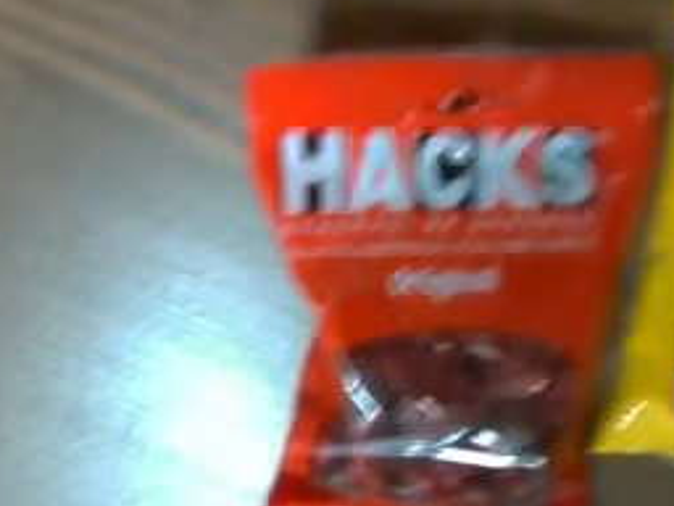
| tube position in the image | not in view |
